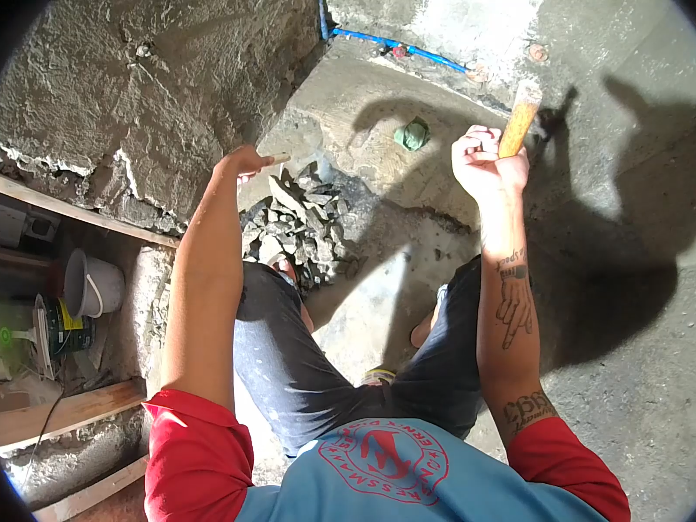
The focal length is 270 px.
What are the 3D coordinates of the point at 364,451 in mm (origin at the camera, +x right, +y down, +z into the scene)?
(20, 262, 301)

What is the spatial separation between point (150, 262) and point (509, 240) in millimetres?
1037

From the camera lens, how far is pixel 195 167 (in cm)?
65.7

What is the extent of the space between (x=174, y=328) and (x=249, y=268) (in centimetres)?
14.4

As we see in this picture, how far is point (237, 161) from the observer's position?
0.402m

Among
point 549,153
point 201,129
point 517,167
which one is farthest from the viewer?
point 549,153

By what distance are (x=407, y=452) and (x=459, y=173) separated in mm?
342

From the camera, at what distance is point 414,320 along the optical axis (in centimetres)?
76.3

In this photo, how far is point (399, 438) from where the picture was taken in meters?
0.277

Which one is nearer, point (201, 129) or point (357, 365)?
point (201, 129)

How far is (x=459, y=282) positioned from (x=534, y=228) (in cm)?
54.3

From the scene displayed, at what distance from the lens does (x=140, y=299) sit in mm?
768

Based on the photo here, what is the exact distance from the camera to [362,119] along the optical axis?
834 mm

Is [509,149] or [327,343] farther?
[327,343]

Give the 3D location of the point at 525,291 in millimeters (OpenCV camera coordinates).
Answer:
(212, 36, 269)

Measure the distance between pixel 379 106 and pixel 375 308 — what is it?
2.276 feet

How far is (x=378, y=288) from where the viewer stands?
798mm

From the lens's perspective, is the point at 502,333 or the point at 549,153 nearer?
the point at 502,333

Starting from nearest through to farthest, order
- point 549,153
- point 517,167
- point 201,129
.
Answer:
point 517,167 < point 201,129 < point 549,153

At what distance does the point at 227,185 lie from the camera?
0.358 m

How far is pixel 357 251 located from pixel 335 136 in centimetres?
39.9

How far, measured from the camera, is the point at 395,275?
80.2 cm

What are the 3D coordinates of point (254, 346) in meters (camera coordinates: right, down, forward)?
(-0.118, 0.106, 0.312)
